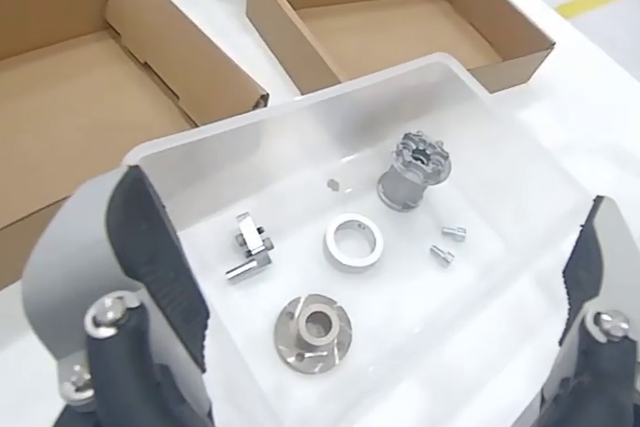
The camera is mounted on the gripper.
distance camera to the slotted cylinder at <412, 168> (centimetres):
38.9
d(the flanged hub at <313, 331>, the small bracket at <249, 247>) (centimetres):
7.9
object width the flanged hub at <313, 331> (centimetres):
5.5
